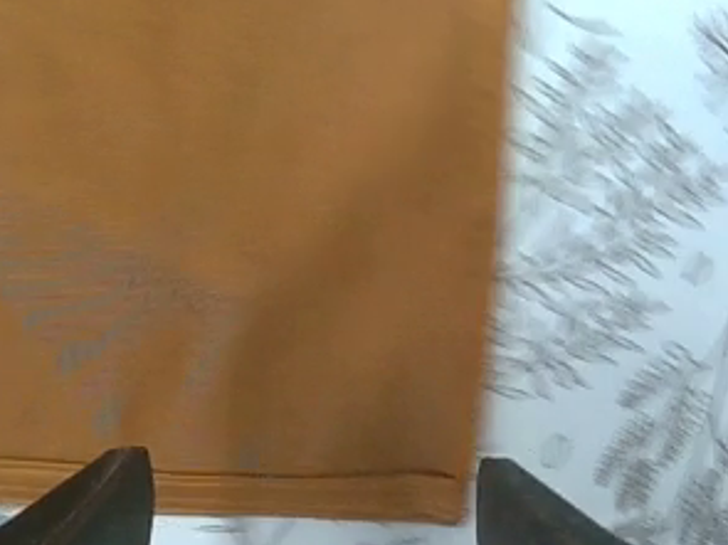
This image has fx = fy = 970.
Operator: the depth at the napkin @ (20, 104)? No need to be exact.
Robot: ~7 inches.
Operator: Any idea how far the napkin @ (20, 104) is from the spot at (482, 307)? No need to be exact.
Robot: ~4 inches.
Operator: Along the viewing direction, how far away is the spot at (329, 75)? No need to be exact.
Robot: ~7 inches.
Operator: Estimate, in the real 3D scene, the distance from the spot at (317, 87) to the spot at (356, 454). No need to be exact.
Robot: ~3 inches.
